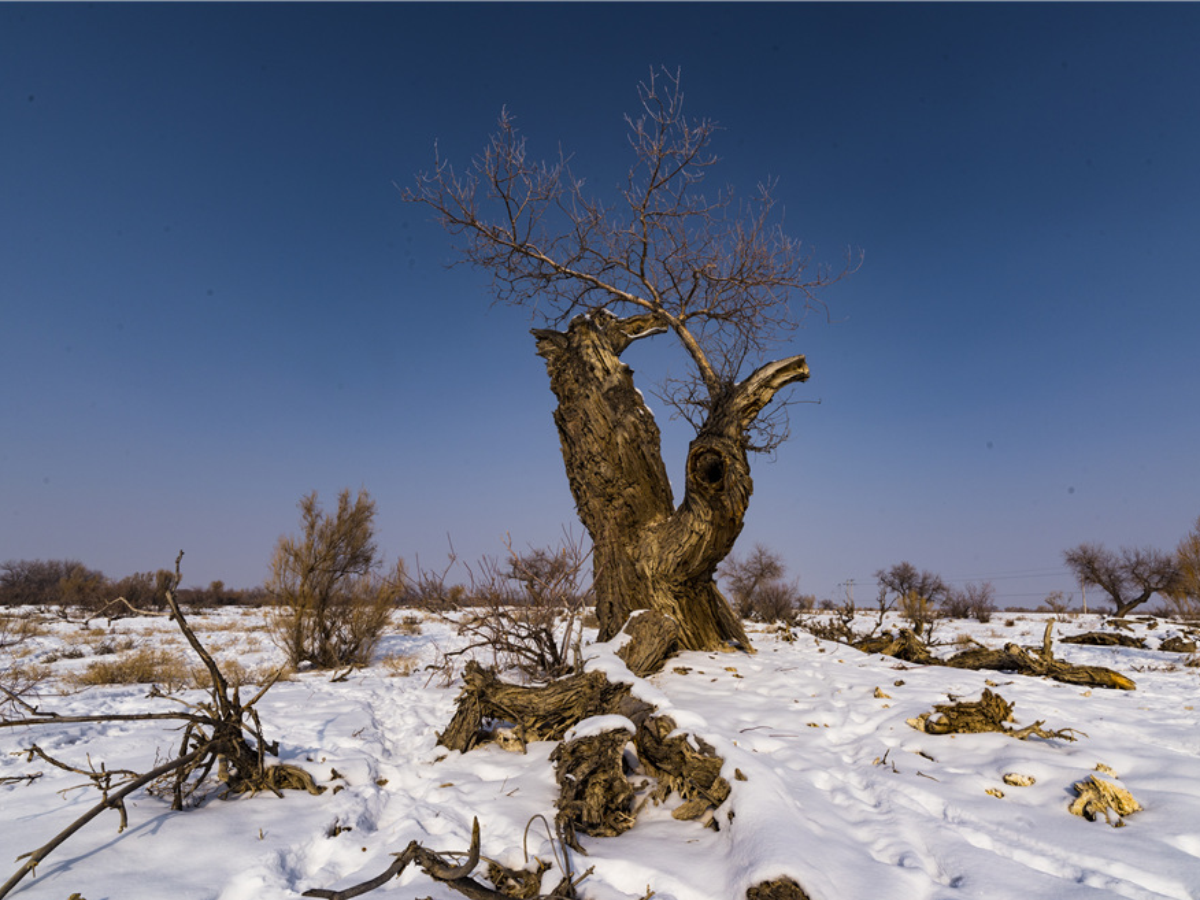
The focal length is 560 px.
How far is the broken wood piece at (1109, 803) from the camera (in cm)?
266.4
